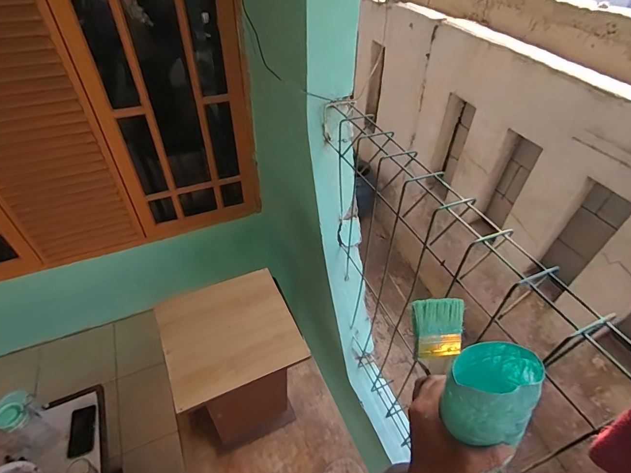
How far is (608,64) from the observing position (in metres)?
1.47

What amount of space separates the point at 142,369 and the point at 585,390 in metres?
2.52

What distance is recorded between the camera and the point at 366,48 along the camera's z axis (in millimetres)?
2605

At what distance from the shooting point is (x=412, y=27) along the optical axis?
2122mm

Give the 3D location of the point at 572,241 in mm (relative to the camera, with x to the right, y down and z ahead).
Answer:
(1262, 24, 1762)

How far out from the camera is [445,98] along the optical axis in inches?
80.10

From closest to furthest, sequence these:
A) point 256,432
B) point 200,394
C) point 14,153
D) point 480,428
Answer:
1. point 480,428
2. point 200,394
3. point 256,432
4. point 14,153

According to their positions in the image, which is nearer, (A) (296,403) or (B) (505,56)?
(A) (296,403)

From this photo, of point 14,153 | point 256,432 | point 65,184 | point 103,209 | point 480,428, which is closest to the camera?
point 480,428

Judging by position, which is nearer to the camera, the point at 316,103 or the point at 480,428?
the point at 480,428

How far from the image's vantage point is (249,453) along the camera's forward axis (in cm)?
111.7

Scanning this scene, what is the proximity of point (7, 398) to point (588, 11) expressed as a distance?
8.494 feet

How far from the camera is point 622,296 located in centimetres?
153.4

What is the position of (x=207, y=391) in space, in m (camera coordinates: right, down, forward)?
(-0.248, 0.355, 0.819)

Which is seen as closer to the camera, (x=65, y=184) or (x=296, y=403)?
(x=296, y=403)

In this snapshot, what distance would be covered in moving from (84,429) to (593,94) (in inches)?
89.49

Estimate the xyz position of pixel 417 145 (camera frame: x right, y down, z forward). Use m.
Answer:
(0.679, -0.605, 2.381)

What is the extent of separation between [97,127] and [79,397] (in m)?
1.09

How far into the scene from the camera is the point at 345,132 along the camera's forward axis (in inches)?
43.98

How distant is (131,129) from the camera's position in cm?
242.3

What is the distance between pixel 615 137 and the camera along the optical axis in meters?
1.35

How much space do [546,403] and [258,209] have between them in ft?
6.51

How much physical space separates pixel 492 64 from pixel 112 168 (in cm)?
185.4
